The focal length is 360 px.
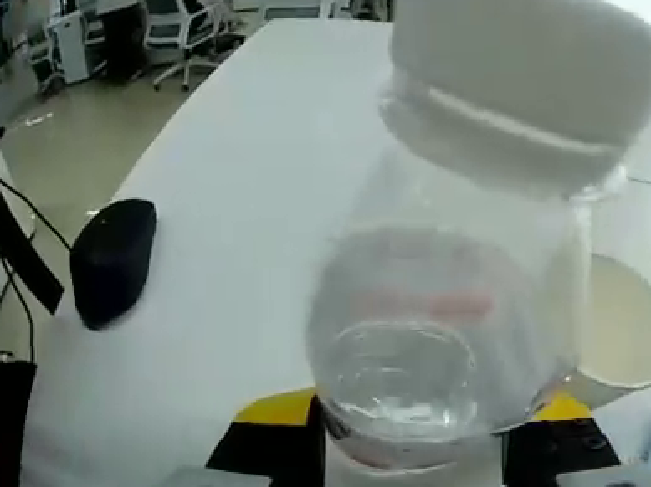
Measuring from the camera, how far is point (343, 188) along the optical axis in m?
0.281

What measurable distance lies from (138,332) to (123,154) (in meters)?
1.853

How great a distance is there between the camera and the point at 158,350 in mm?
188

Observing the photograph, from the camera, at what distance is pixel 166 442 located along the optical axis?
5.95 inches

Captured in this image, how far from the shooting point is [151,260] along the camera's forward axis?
234mm

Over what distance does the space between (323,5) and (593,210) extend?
2.369 meters

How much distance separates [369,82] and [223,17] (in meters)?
2.496

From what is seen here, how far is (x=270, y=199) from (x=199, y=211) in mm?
58

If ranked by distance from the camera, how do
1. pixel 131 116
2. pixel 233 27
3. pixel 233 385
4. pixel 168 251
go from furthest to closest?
1. pixel 233 27
2. pixel 131 116
3. pixel 168 251
4. pixel 233 385

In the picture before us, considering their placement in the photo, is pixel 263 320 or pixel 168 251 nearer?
pixel 263 320

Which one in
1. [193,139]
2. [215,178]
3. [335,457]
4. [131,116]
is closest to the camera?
[335,457]

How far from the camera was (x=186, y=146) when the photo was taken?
0.335 m

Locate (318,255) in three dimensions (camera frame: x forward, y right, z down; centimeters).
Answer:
(23.3, -0.5, 0.8)

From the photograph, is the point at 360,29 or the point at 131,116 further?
the point at 131,116

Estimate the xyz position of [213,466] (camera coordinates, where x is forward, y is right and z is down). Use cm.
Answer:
(6.9, -3.0, 5.2)

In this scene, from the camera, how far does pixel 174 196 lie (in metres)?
0.280

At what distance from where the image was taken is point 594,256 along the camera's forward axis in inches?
4.74

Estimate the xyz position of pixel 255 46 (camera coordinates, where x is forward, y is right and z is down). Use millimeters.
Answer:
(575, -150, -357)

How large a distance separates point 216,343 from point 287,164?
0.171 m

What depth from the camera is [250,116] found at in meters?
0.373

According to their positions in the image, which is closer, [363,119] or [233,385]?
[233,385]

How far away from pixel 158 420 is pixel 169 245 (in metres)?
0.126

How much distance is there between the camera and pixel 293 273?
0.224 m
